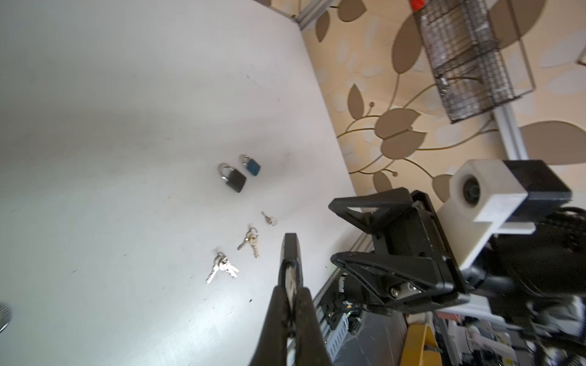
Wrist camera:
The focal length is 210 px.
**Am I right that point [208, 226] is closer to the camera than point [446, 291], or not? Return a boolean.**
false

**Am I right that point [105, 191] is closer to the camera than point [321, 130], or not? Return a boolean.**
true

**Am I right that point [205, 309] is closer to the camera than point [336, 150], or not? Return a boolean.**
true

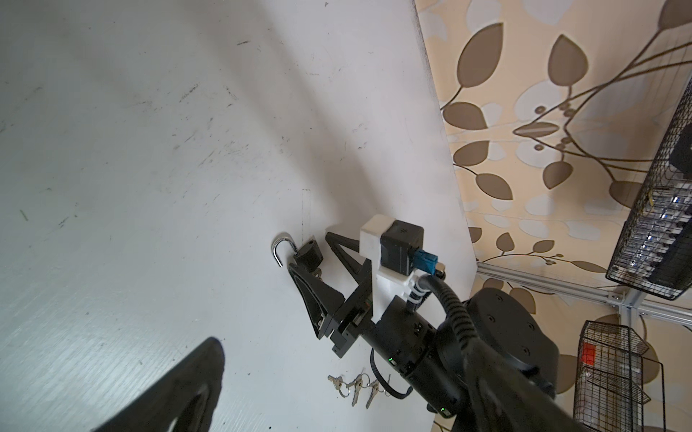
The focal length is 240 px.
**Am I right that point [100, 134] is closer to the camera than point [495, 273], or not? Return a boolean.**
true

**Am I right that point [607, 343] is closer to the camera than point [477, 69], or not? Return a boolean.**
false

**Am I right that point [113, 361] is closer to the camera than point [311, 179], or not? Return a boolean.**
true

